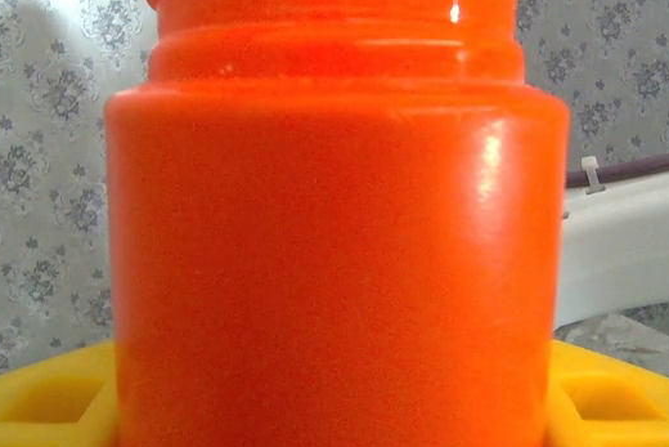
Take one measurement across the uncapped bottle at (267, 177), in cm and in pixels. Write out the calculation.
Actual size ≈ 5.1 cm
Edge pixels: (108, 177), (564, 177)
Apparent size = 564 - 108 = 456 px
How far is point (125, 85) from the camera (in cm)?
54.9
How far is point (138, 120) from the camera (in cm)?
5.1
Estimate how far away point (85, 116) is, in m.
0.528
